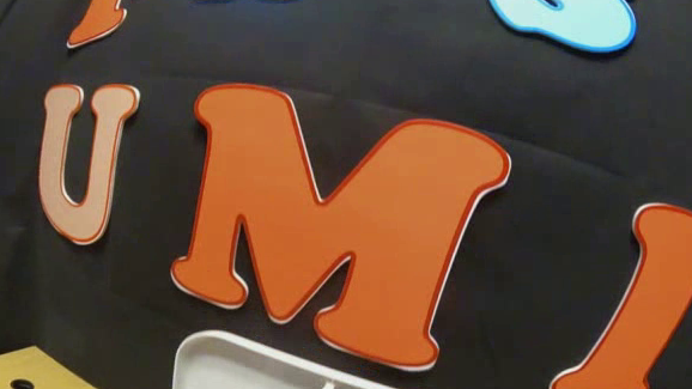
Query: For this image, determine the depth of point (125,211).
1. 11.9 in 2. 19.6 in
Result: 2.
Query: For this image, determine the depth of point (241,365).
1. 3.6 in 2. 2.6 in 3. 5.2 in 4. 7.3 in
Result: 4.
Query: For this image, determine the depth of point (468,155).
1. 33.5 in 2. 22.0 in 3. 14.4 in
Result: 3.
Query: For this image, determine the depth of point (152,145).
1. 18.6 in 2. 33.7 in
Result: 1.
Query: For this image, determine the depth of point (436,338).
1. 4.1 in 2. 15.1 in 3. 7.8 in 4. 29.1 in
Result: 2.
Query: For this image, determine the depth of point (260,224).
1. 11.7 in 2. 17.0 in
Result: 2.
